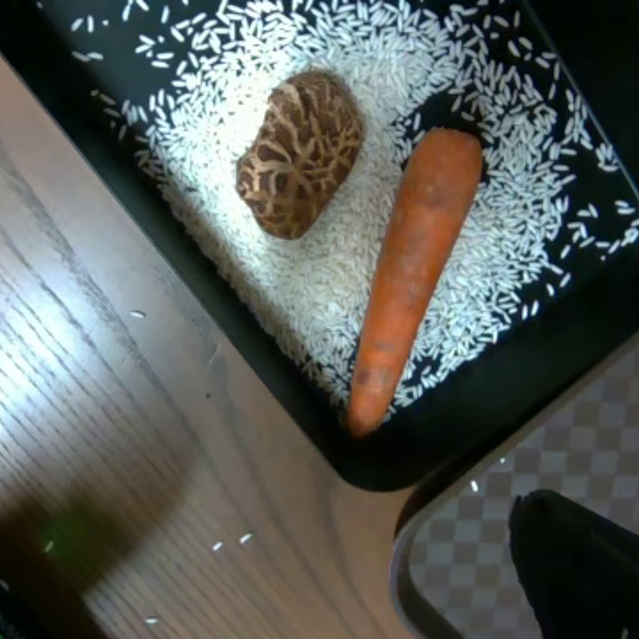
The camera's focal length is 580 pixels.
> What's the left-right separation from the fingertips to the black tray at 469,414 (cm)?
right by 10.2
> How far into the scene is the black tray at 469,414, counting from the camera (cm)? Leave out the unit.
25.9
> I want to know the distance between the gripper fingertips and the carrot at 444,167. Measure in cm. Leave out the unit.
17.3
